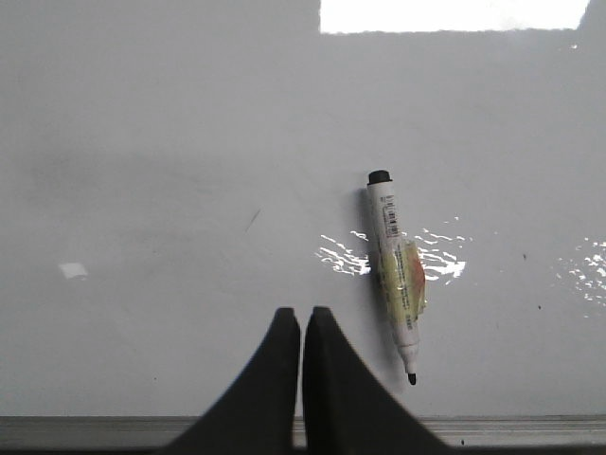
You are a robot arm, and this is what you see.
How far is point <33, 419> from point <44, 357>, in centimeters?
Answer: Approximately 3.9 centimeters.
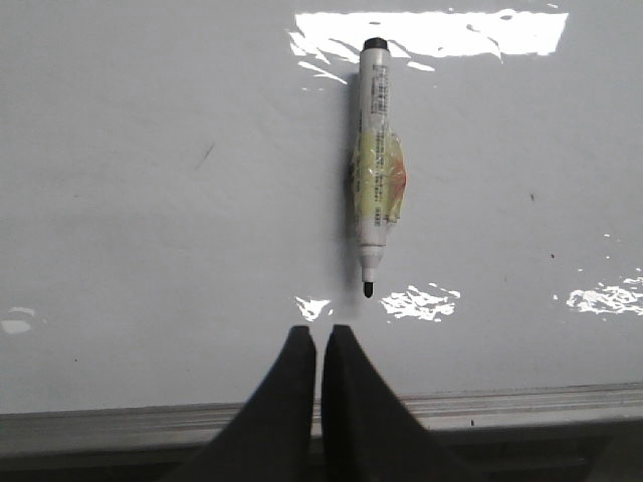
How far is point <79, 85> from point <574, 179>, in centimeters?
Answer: Approximately 27.0 centimeters.
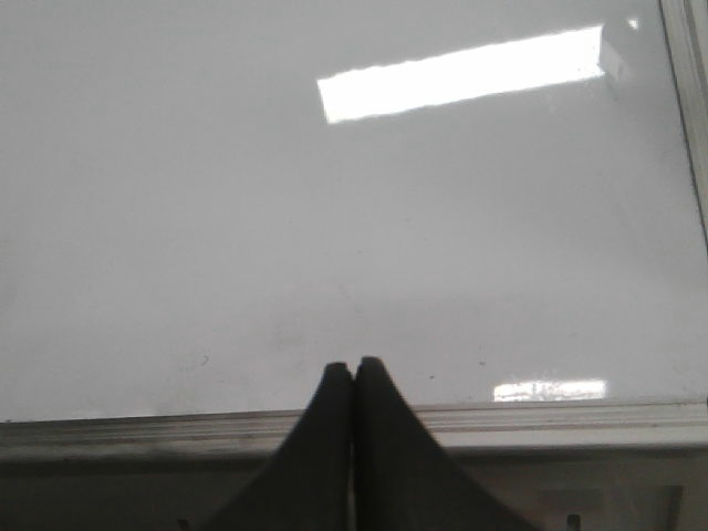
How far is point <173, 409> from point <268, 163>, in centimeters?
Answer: Approximately 12.7 centimeters.
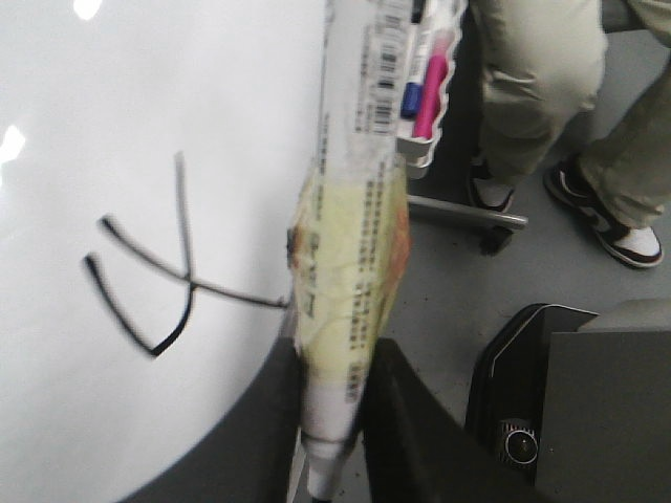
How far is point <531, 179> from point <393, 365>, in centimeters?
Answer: Approximately 118.3 centimeters.
